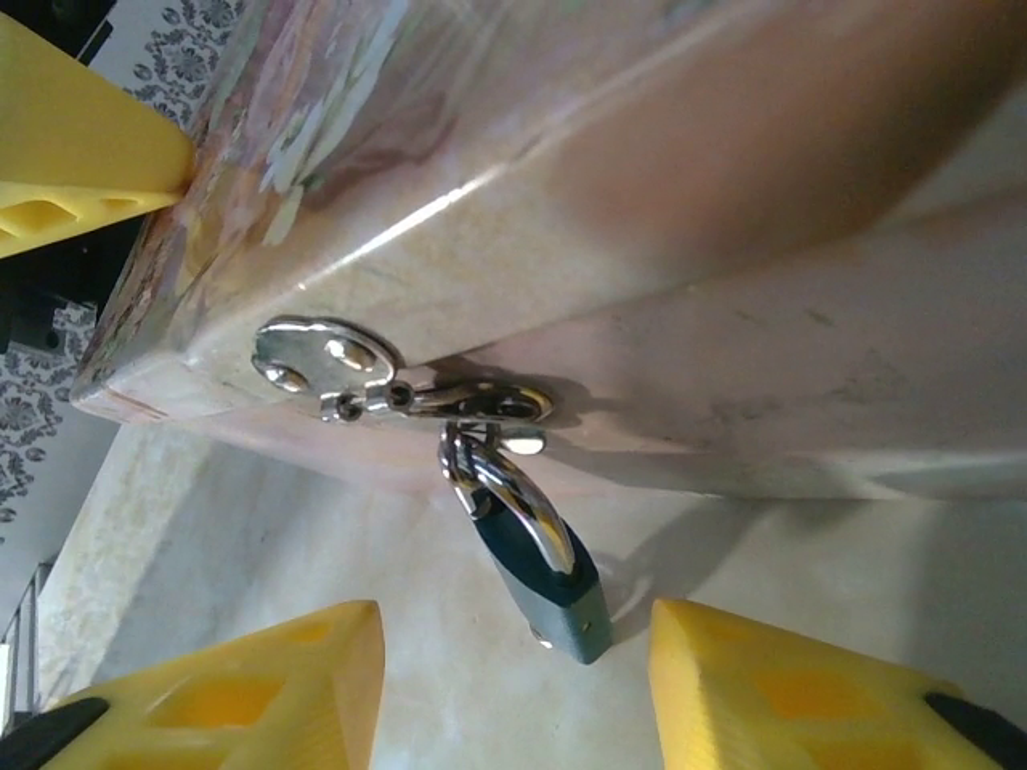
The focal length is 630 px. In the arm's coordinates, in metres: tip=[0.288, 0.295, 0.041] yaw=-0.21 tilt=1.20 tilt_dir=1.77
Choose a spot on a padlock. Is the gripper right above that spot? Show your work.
Padlock: pixel (530, 546)
Where the gripper would land: (572, 641)
Error right in the image ≈ 0.007 m, after correcting for the viewing angle (in raw pixels, the point is left of the landing spot)
Error up in the image ≈ 0.011 m
Image right, in the arm's axes = (cos(yaw), sin(yaw)) = (cos(-0.21), sin(-0.21)) = (0.978, -0.208)
Image up, in the arm's axes = (-sin(yaw), cos(yaw)) = (0.208, 0.978)
Move = error right * image right + error up * image up = 0.007 * (0.978, -0.208) + 0.011 * (0.208, 0.978) = (0.009, 0.009) m
Target = tip + move = (0.288, 0.295) + (0.009, 0.009) = (0.297, 0.304) m
Length of the move = sqrt(0.009^2 + 0.009^2) = 0.013 m
Lined up (within 0.02 m)? 0.013 < 0.02, so yes
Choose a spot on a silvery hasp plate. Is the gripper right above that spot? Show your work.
Silvery hasp plate: pixel (326, 356)
Where the gripper would land: (572, 641)
Error right in the image ≈ 0.016 m, after correcting for the viewing angle (in raw pixels, the point is left of the landing spot)
Error up in the image ≈ 0.020 m
Image right, in the arm's axes = (cos(yaw), sin(yaw)) = (cos(-0.21), sin(-0.21)) = (0.978, -0.208)
Image up, in the arm's axes = (-sin(yaw), cos(yaw)) = (0.208, 0.978)
Move = error right * image right + error up * image up = 0.016 * (0.978, -0.208) + 0.020 * (0.208, 0.978) = (0.020, 0.016) m
Target = tip + move = (0.288, 0.295) + (0.020, 0.016) = (0.308, 0.311) m
Length of the move = sqrt(0.020^2 + 0.016^2) = 0.026 m
Lined up (within 0.02 m)? 0.026 >= 0.02, so no
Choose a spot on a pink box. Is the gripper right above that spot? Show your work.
Pink box: pixel (610, 129)
Where the gripper would land: (572, 641)
Error right in the image ≈ 0.058 m
Error up in the image ≈ 0.010 m
Image right, in the arm's axes = (cos(yaw), sin(yaw)) = (cos(-0.21), sin(-0.21)) = (0.978, -0.208)
Image up, in the arm's axes = (-sin(yaw), cos(yaw)) = (0.208, 0.978)
Move = error right * image right + error up * image up = 0.058 * (0.978, -0.208) + 0.010 * (0.208, 0.978) = (0.059, -0.002) m
Target = tip + move = (0.288, 0.295) + (0.059, -0.002) = (0.347, 0.293) m
Length of the move = sqrt(0.059^2 + (-0.002)^2) = 0.059 m
Lined up (within 0.02 m)? 0.059 >= 0.02, so no
